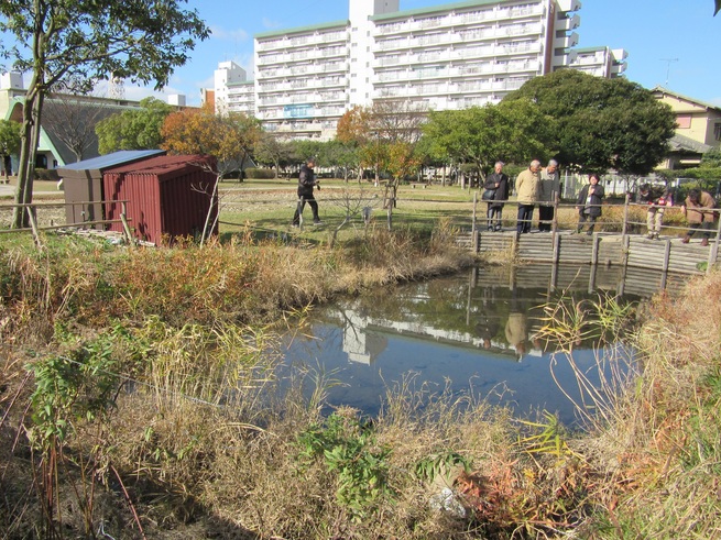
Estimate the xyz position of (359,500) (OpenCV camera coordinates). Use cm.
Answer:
(-1, 116, 309)

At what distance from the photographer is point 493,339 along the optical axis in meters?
8.59

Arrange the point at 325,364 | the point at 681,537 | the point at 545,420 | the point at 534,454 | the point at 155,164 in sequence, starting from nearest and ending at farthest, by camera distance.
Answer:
the point at 681,537
the point at 534,454
the point at 545,420
the point at 325,364
the point at 155,164

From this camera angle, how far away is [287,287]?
31.0 ft

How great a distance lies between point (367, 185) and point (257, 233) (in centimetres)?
2556

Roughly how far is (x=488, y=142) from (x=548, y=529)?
69.8ft

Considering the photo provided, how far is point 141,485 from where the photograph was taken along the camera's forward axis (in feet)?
13.5

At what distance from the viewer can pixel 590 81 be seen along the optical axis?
3371cm

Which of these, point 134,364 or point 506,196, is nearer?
point 134,364

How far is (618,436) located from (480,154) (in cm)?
2055

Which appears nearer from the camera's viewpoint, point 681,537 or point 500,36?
point 681,537

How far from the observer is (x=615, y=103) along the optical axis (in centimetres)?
3317

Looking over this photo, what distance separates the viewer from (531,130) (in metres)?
26.8

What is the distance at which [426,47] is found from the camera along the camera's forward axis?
73.2 m

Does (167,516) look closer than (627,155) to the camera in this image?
Yes

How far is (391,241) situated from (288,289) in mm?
3246

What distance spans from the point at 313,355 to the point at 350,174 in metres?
46.9

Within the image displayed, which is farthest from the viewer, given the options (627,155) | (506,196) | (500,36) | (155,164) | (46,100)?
(500,36)

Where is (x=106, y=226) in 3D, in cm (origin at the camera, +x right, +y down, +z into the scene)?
(-489, -85, 1192)

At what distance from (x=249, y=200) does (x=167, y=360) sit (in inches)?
748

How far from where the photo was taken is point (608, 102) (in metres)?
33.4

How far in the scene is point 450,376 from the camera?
691 centimetres

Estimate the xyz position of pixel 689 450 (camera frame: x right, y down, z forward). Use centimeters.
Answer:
(185, 101, 345)
